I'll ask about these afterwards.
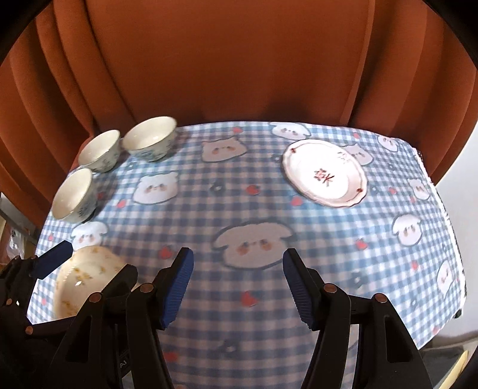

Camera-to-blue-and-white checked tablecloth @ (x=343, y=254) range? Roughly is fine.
About 25cm.

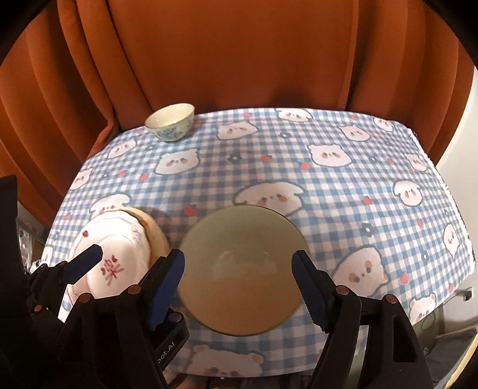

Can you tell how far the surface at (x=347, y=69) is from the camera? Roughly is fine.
About 34cm.

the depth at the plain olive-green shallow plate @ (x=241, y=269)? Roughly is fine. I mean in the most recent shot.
About 19cm.

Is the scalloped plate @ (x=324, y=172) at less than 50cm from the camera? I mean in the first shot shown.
Yes.

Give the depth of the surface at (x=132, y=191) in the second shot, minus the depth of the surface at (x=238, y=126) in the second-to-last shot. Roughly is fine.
-10cm.

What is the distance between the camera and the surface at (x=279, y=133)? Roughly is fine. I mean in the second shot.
About 41cm.

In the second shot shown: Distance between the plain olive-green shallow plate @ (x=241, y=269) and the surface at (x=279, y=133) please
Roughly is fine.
About 35cm.

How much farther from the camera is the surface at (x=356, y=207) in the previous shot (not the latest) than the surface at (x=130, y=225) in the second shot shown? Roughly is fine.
7cm.

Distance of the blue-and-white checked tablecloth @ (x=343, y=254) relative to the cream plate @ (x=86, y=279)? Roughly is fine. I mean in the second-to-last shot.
About 42cm.

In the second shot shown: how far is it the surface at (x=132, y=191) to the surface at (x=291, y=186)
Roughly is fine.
About 31cm.

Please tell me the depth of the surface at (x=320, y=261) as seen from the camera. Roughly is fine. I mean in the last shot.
About 24cm.

